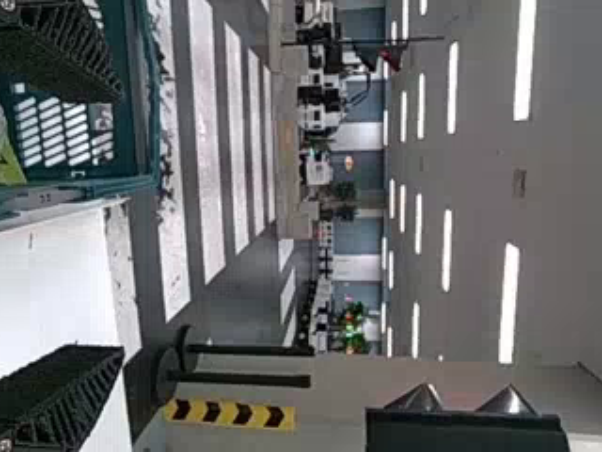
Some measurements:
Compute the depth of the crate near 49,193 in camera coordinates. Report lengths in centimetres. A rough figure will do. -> 25 centimetres.
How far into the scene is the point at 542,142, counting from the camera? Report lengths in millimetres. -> 3425 millimetres.
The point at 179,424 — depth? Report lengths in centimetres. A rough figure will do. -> 245 centimetres.
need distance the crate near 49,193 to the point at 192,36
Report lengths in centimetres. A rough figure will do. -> 304 centimetres.
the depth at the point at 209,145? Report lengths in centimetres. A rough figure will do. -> 328 centimetres.
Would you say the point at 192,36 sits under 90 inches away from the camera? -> No.
